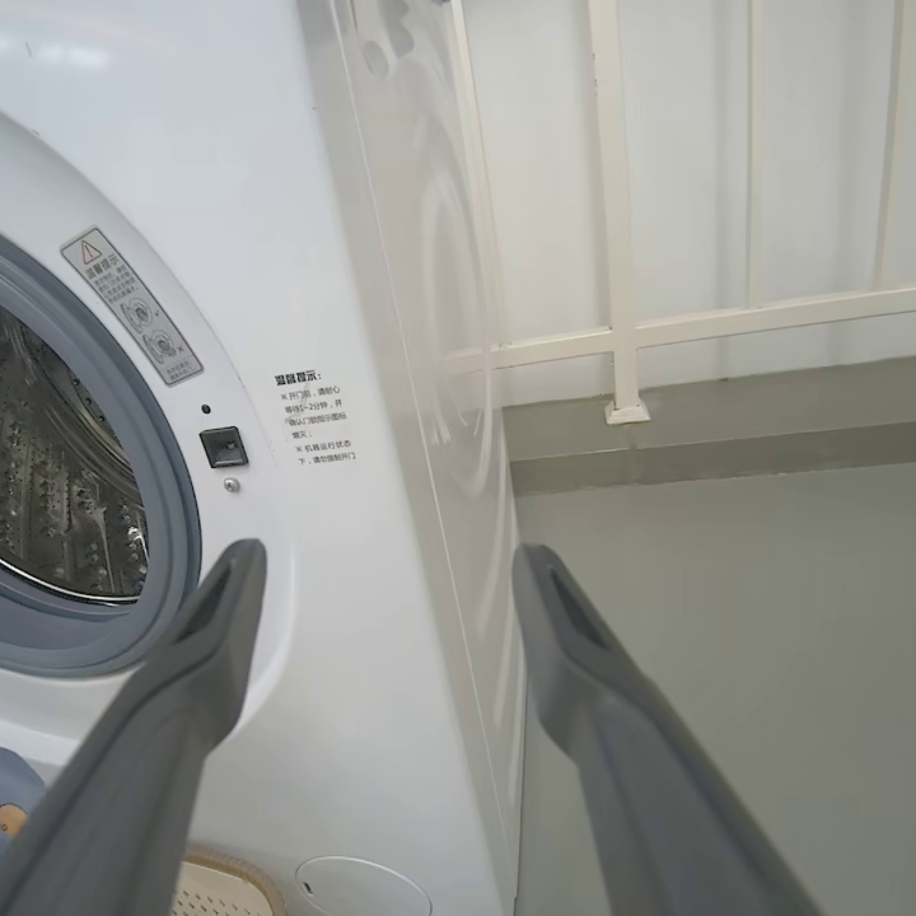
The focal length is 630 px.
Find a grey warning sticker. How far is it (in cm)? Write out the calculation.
Pixel: (101, 265)
Opposite edges: (78, 238), (191, 377)
Size in pixels = sqrt((191 - 78)**2 + (377 - 238)**2) = 179 px
True size ~ 8.2 cm
Distance from the camera = focal length * true size / size in pixels = 630 * 8.2 / 179 = 28.9 cm
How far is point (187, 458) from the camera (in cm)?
33.2
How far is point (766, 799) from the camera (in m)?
0.52
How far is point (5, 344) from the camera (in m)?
0.69
